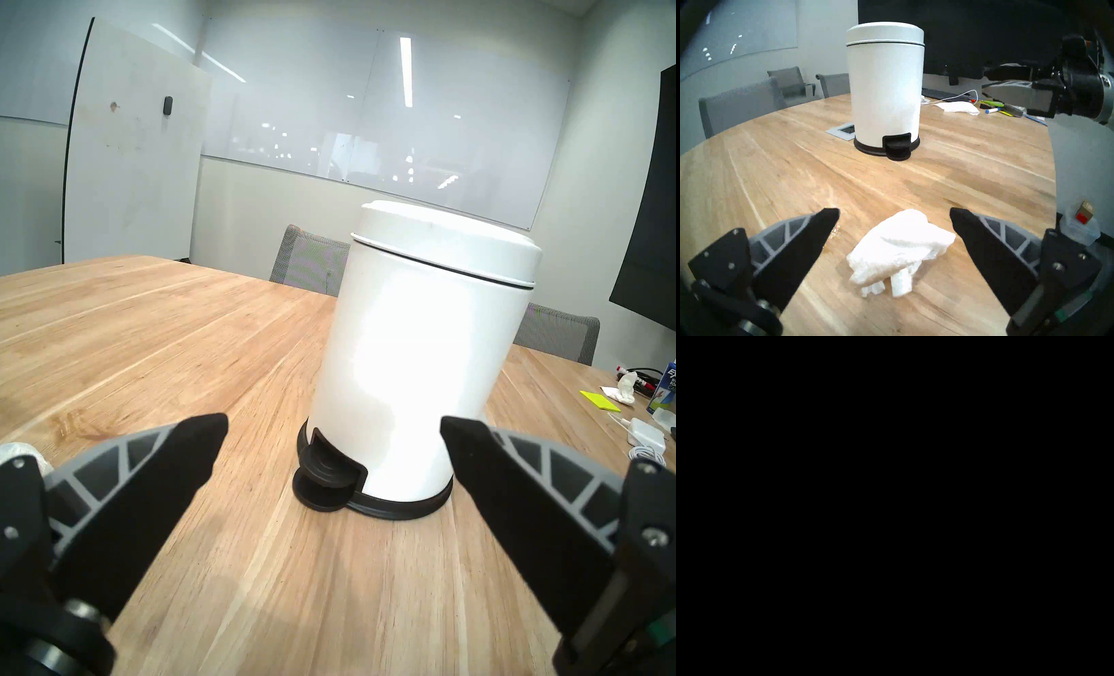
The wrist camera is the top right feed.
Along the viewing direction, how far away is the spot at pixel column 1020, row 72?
22.3cm
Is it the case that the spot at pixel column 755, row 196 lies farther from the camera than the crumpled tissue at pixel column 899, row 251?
Yes
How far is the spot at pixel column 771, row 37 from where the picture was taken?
167.9cm
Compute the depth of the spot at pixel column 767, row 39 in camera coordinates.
165.3cm
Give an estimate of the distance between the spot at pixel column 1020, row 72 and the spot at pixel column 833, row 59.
206.8cm
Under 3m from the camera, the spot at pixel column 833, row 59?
Yes
